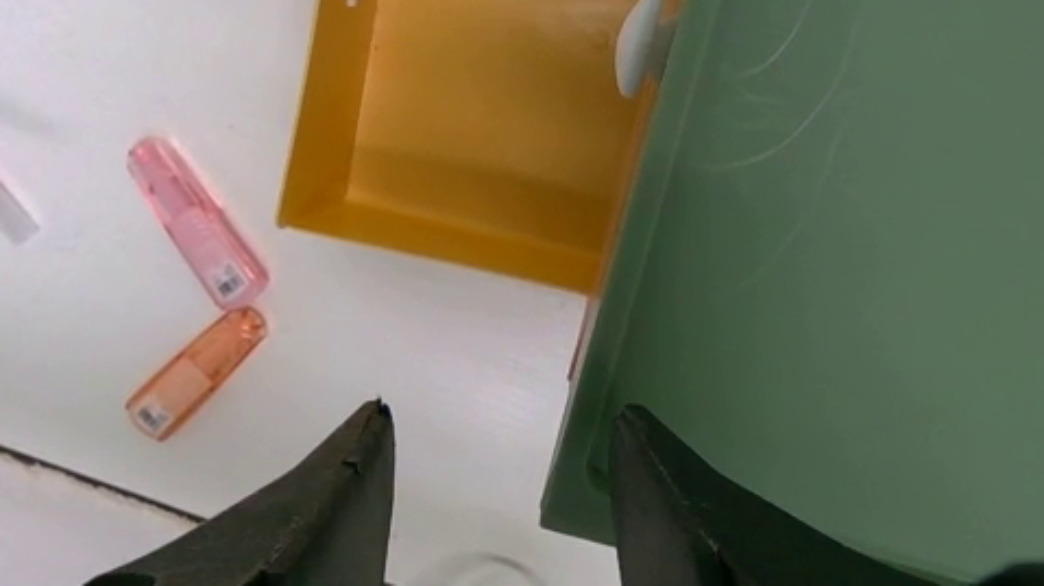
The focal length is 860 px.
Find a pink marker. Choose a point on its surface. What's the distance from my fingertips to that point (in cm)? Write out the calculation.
Where the fingertips would meet: pixel (501, 421), depth ≈ 14.9 cm
Pink marker: pixel (192, 218), depth ≈ 38.3 cm
Forward = object depth - fingertip depth = 38.3 - 14.9 = 23.4 cm
Right of the fingertips ≈ -14.3 cm
Down from the fingertips ≈ -5.6 cm
Distance = √(forward² + right² + down²) = √(23.4² + (-14.3)² + (-5.6)²) = 28.0 cm
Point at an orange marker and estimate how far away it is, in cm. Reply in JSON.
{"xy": [179, 388], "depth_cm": 40.6}
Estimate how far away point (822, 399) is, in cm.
15.4
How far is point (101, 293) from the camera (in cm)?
40.9
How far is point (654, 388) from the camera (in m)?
0.157
